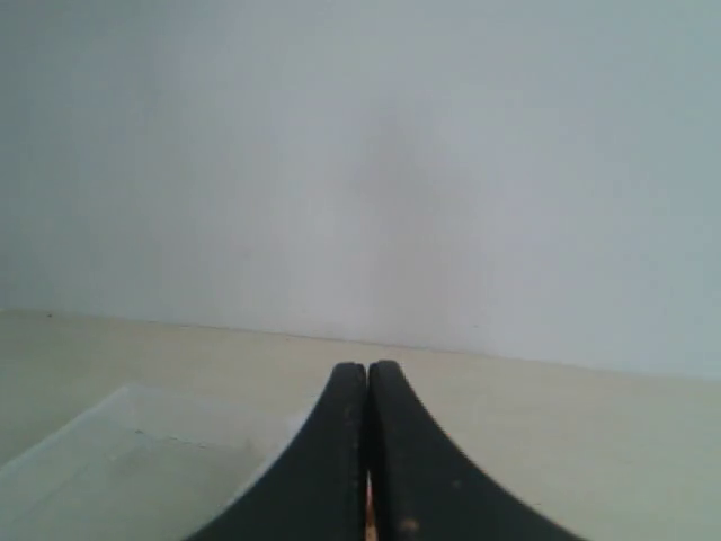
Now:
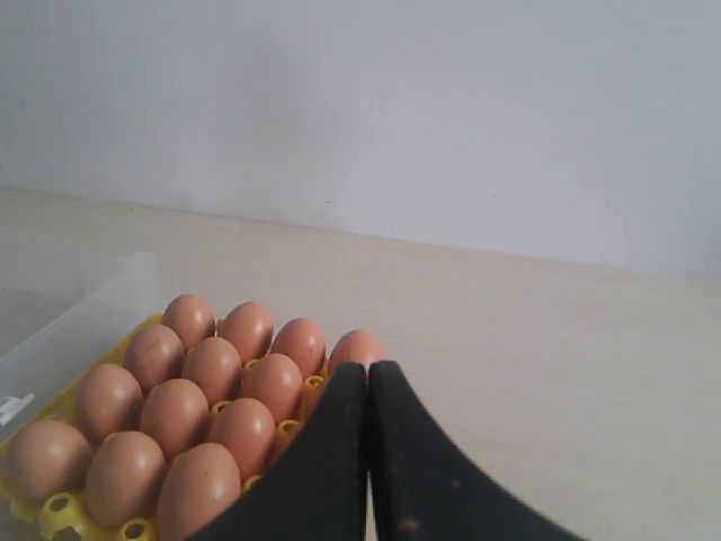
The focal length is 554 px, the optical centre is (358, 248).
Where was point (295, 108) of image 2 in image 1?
[439, 232]
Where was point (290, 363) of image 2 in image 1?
out of view
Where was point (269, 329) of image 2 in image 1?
hidden
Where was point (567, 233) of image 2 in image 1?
out of view
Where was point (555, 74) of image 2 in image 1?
out of view
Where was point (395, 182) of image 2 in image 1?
[552, 295]
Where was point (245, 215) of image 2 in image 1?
[395, 335]
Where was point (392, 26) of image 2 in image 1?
[534, 146]
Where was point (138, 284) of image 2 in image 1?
hidden
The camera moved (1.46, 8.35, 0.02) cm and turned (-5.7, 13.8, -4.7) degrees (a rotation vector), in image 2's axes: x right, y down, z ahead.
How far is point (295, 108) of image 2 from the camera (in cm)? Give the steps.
Match in image 1: (439, 232)
Lens distortion: small
Without the rotation = (439, 232) rotated by (5.7, -13.8, 4.7) degrees = (308, 178)
Disparity in y = 178 - 108 = 70 px
Pixels from centre = 178 - 248 = -70 px
Depth = (focal length · move down - pixels from centre · move ahead) / disparity = (554 · 8.35 - (-70) · 0.02) / 70 = (4625.9 - (-1.4)) / 70 = 4627.3 / 70 = 66.1 cm
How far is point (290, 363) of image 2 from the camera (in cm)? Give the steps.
Match in image 1: out of view, so can't triangulate
Depth ≈ 39.0 cm
